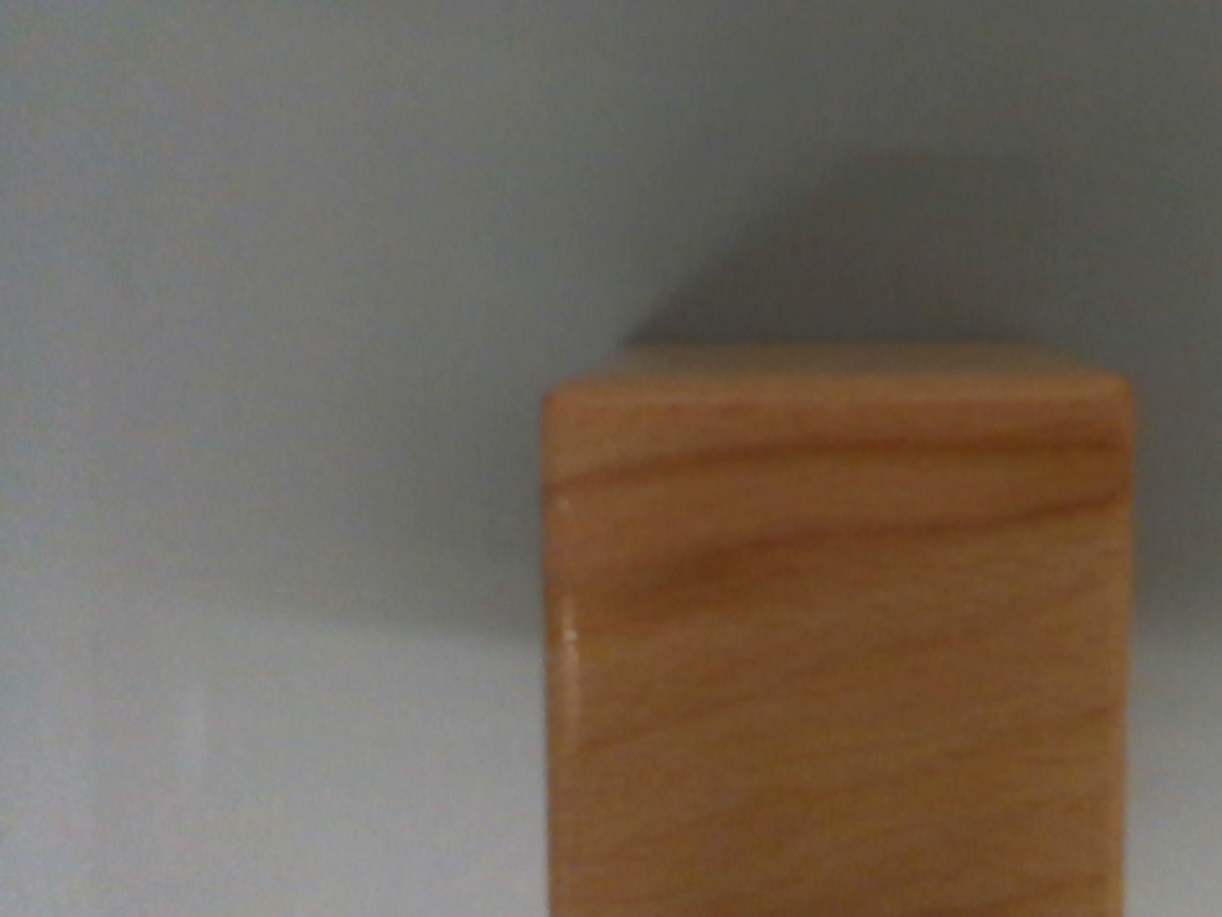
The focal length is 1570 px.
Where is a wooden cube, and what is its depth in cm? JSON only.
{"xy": [840, 561], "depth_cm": 11.1}
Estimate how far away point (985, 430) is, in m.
0.11
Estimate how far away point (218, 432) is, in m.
0.16
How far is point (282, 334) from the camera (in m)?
0.15
